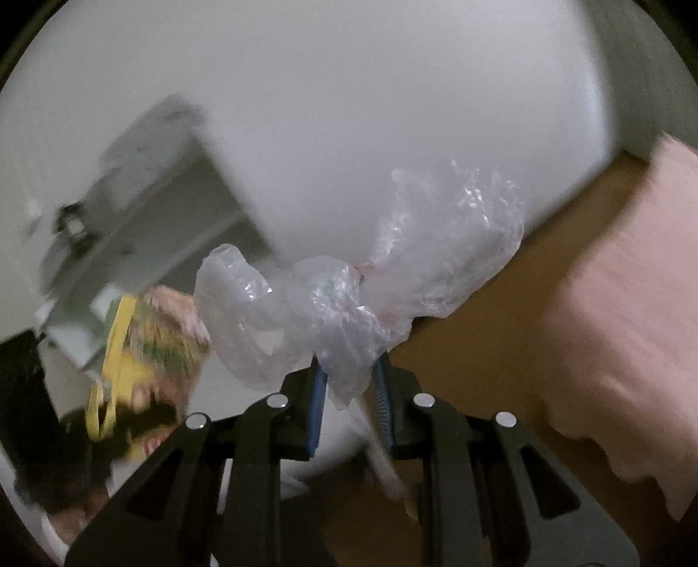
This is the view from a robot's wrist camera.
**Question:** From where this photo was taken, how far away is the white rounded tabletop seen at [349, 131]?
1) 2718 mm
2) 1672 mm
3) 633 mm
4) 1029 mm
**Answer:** 3

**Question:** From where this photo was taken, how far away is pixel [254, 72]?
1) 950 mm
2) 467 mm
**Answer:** 2

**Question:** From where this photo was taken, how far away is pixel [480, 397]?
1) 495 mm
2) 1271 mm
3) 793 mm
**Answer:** 3

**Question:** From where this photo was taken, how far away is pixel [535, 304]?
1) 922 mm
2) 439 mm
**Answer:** 1

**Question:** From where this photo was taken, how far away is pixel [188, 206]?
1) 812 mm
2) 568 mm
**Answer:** 2

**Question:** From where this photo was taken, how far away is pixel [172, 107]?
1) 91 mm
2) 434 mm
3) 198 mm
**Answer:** 2

